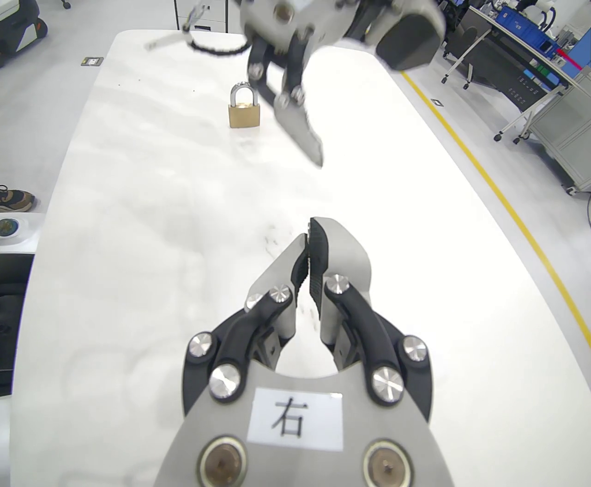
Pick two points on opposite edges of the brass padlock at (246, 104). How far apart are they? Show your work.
Real span ≈ 4.2 cm
Opposite edges: (229, 104), (258, 104)
Apparent span = 258 − 229 = 29 px
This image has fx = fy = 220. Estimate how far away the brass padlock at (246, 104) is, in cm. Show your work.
Distance from the camera = focal length × real span ÷ apparent span = 220 × 4.2 ÷ 29 = 31.9 cm
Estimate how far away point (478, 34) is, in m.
2.469
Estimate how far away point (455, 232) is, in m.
0.307
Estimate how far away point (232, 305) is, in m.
0.206
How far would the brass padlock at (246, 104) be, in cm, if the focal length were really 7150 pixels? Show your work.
Distance from the camera = focal length × real span ÷ apparent span = 7150 × 4.2 ÷ 29 = 1035.5 cm
